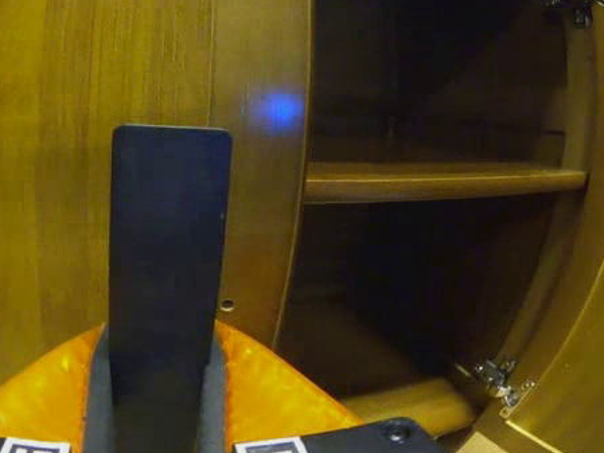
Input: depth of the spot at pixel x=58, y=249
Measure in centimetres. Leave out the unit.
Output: 15
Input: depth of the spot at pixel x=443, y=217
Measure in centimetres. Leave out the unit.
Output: 50
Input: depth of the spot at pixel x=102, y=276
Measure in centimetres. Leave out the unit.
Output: 15
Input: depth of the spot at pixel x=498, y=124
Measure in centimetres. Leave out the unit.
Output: 40
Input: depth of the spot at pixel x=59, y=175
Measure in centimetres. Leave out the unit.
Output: 14
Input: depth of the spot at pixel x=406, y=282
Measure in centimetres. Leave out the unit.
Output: 57
